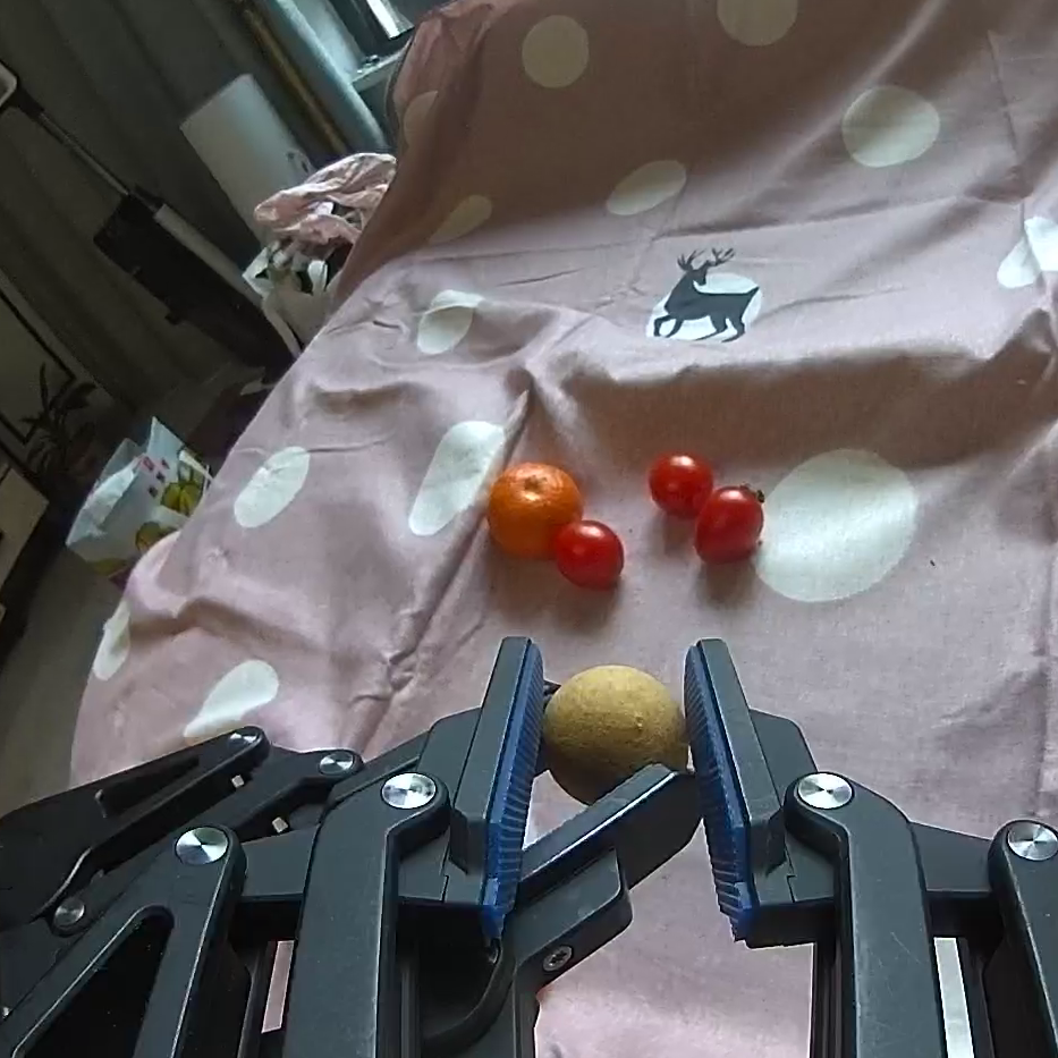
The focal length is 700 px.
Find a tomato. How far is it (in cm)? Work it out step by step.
Location: (726, 534)
Endpoints: (728, 487), (728, 561)
Apparent span = 561 - 487 = 74 px
Physical span ≈ 2.9 cm
Depth = focal length × physical span / apparent span = 700 × 2.9 / 74 = 27.4 cm
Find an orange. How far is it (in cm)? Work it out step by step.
Location: (536, 498)
Endpoints: (501, 547), (560, 468)
Apparent span = √((560 - 501)² + (547 - 468)²) = 99 px
Physical span ≈ 4.3 cm
Depth = focal length × physical span / apparent span = 700 × 4.3 / 99 = 30.4 cm
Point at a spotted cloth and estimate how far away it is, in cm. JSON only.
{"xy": [958, 202], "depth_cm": 34.8}
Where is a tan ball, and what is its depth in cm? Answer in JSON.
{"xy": [612, 719], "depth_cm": 11.4}
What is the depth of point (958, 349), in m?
0.253
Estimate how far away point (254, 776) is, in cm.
11.5
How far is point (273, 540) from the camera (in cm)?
41.0
